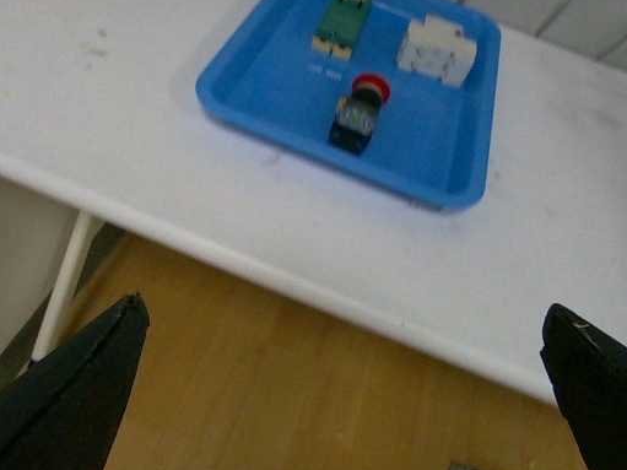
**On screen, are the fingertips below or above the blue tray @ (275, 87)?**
The fingertips appear below the blue tray @ (275, 87) in the image.

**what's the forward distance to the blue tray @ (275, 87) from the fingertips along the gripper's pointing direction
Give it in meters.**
About 0.392 meters.

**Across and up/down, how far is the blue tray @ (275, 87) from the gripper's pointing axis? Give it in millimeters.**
Move 25 millimeters left and 79 millimeters down.

